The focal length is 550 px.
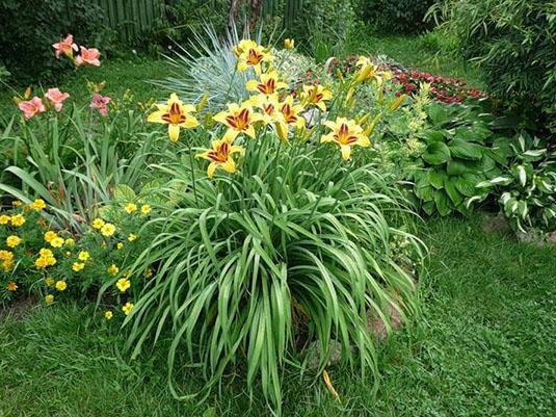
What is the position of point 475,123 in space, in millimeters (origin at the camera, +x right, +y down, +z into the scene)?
(1304, -563, 3654)

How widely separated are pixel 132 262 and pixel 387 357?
3.78 feet

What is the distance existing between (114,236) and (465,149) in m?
2.11

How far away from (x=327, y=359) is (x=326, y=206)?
2.01 feet

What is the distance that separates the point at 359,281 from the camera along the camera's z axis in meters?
2.06

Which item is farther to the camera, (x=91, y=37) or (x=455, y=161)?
(x=91, y=37)

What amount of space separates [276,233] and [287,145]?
37cm

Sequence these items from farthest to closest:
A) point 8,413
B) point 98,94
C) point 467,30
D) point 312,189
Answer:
1. point 467,30
2. point 98,94
3. point 312,189
4. point 8,413

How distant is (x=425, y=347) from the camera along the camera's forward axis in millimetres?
2455

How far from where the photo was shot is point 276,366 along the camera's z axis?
2.09m

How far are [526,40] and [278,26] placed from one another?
186 inches

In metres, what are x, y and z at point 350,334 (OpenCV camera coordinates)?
(0.29, 0.51, 2.23)

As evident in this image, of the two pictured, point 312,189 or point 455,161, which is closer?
point 312,189

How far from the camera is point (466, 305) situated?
2767 millimetres

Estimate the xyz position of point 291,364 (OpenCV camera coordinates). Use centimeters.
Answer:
(5, 61, 216)

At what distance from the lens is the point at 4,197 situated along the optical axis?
2905mm

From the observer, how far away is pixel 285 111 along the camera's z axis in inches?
77.1

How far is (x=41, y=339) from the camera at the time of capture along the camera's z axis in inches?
90.5

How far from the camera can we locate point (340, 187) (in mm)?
2376

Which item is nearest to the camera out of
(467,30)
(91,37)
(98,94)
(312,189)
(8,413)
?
(8,413)

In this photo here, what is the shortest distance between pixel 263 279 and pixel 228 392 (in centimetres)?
47

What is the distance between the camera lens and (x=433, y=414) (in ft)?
7.11

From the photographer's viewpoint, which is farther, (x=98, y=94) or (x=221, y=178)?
(x=98, y=94)
